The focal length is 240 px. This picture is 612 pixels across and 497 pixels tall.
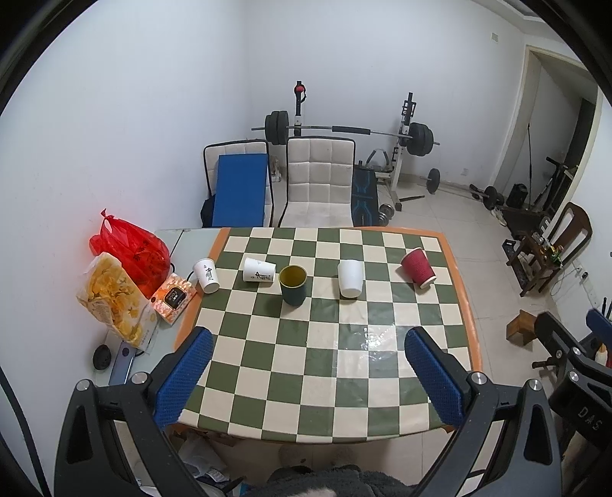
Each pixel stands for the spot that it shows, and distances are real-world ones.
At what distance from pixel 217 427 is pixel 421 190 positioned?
2781 millimetres

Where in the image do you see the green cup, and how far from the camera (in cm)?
(293, 285), 62.5 cm

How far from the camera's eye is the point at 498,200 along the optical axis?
7.179ft

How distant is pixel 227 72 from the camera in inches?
48.61

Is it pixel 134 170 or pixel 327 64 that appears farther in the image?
pixel 327 64

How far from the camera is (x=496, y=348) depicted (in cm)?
117.7

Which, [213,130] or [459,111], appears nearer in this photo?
[213,130]

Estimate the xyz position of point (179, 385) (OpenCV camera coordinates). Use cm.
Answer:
(-5.5, 5.4, 7.9)

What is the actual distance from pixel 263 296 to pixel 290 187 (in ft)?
2.989

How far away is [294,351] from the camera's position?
1.835ft

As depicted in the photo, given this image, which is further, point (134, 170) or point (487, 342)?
point (487, 342)

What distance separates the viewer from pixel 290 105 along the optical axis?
6.294 feet

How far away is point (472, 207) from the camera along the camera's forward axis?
226.5 cm

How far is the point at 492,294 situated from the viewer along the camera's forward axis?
147.6 centimetres

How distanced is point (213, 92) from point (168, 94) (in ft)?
1.742

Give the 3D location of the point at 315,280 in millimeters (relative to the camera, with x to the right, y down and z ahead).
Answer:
(24, 61, 705)

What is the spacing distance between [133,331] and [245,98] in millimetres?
2082

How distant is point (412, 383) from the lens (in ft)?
1.612
